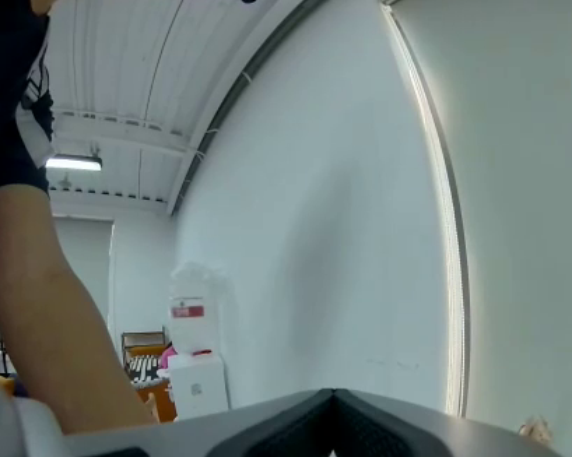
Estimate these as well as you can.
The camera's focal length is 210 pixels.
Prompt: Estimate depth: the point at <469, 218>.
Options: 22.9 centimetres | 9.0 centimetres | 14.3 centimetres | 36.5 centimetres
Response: 36.5 centimetres

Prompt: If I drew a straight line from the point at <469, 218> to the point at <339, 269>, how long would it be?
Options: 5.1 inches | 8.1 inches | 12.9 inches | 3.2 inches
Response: 12.9 inches

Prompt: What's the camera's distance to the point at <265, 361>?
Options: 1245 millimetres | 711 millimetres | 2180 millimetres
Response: 711 millimetres

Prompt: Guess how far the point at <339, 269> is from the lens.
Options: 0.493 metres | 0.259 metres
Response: 0.493 metres

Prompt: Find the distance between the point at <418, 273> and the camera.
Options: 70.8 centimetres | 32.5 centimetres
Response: 32.5 centimetres

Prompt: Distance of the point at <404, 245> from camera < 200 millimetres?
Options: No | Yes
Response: No

